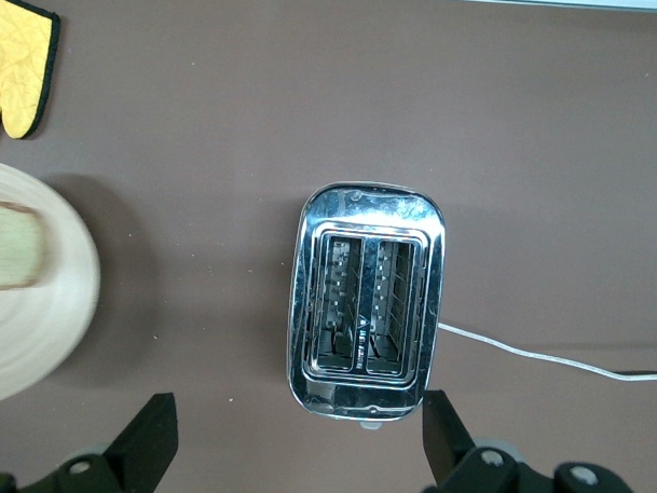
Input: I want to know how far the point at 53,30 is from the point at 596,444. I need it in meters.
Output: 0.993
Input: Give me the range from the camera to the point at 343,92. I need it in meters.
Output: 0.598
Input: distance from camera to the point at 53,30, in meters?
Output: 0.584
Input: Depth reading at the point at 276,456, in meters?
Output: 0.620
